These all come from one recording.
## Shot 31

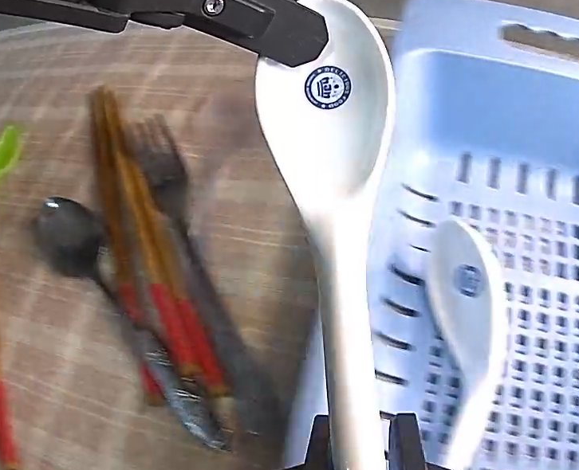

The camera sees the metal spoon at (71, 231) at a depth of 0.240 m.
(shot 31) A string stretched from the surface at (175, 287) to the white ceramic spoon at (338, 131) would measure 0.112 m.
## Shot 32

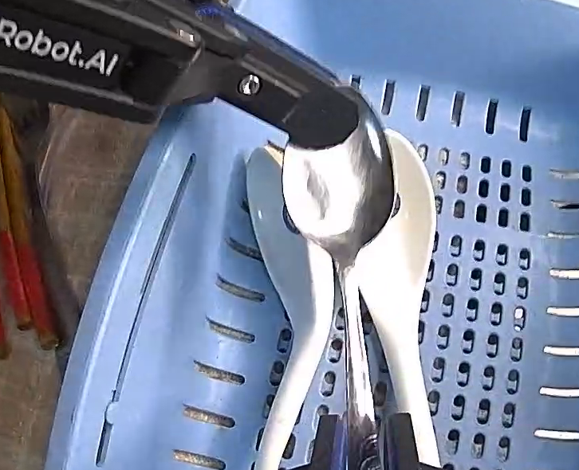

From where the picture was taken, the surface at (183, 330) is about 0.172 m away.
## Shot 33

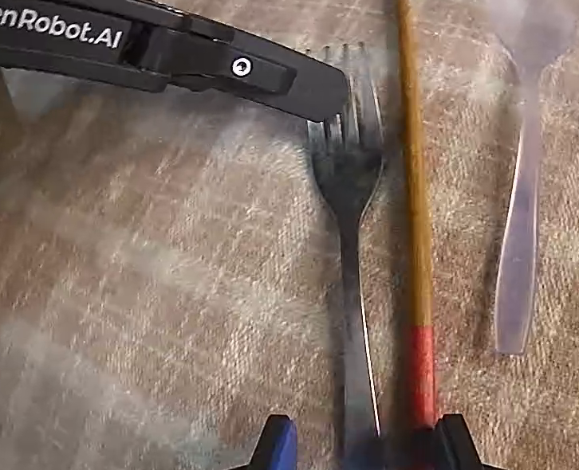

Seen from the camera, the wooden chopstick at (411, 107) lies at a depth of 0.158 m.
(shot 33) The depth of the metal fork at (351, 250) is 0.148 m.
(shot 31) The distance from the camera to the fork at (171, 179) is 0.255 m.
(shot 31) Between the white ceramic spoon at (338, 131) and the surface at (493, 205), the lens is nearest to the white ceramic spoon at (338, 131).
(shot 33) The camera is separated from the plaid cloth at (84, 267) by 0.176 m.
